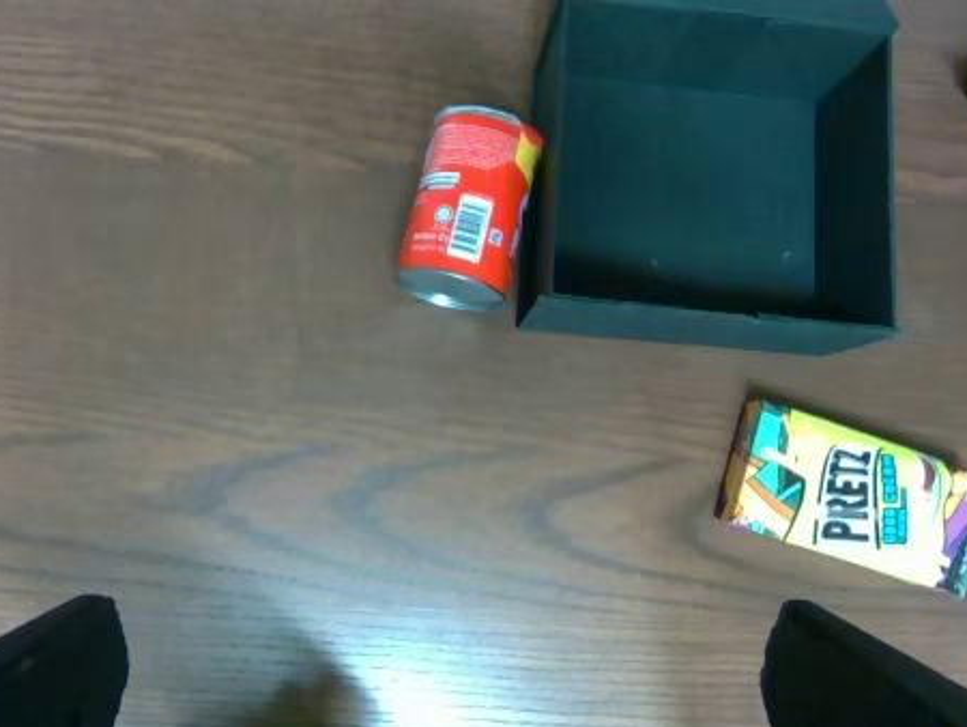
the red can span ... 117 mm
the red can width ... 60 mm
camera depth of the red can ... 384 mm
